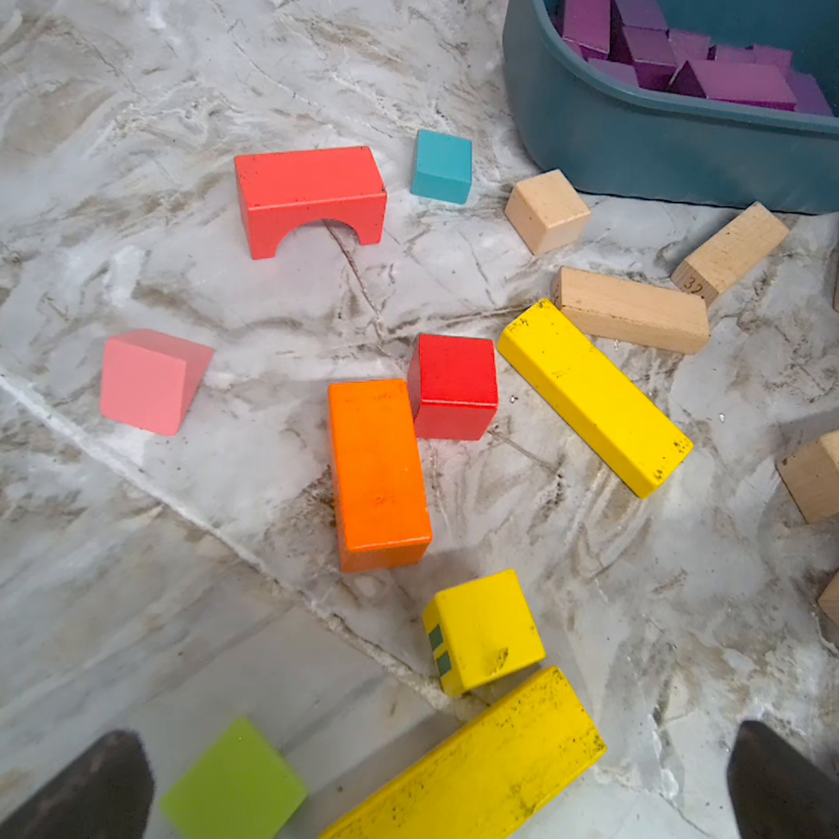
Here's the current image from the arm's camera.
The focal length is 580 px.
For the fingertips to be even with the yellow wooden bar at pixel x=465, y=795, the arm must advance 4.4 centimetres.
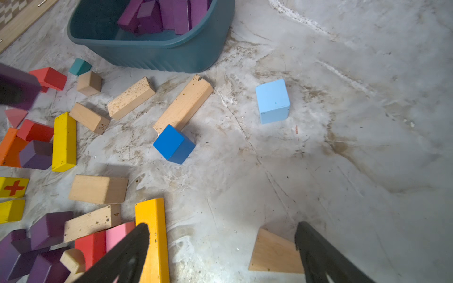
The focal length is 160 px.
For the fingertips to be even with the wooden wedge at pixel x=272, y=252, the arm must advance 1.3 centimetres.
